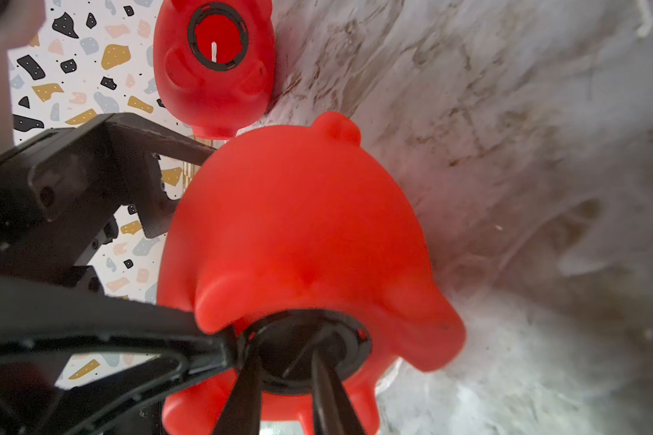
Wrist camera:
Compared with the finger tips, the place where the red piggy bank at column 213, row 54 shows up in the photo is higher.
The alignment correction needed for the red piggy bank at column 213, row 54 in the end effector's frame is 58 mm to the left and 76 mm up.
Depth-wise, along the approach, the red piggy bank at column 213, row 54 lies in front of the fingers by 189 mm.
